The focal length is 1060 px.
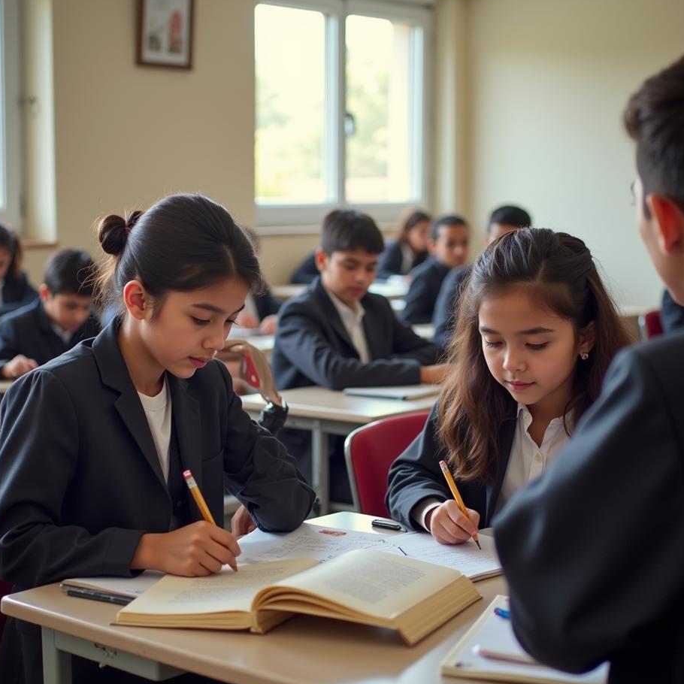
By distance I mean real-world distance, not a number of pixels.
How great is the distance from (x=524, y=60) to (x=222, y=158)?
9.34 feet

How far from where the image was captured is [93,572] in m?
1.53

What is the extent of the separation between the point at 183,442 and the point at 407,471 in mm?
458

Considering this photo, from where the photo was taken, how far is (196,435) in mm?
1843

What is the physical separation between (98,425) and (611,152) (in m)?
6.73

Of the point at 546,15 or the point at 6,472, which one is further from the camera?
the point at 546,15

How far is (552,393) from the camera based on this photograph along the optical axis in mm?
1975

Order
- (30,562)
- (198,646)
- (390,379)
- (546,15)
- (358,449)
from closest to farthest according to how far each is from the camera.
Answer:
(198,646), (30,562), (358,449), (390,379), (546,15)

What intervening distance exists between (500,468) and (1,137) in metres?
4.51

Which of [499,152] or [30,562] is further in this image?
[499,152]

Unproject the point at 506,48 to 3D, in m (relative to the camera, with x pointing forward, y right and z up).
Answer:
(8.30, 1.28, 2.29)

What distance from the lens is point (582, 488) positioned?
3.38 feet

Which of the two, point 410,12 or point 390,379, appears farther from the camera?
point 410,12

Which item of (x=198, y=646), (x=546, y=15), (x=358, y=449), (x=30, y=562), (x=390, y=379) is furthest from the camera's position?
(x=546, y=15)

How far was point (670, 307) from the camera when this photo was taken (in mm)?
4192

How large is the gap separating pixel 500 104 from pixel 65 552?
7358 millimetres

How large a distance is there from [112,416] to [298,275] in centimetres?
550

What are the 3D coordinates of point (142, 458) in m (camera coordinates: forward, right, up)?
(1.73, -0.33, -0.19)

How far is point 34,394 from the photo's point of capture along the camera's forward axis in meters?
1.65

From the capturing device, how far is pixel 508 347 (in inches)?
74.2

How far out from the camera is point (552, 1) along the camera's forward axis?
26.3 ft

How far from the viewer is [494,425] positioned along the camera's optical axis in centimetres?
196

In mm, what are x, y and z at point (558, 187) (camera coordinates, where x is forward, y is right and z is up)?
(8117, 1654, 1178)
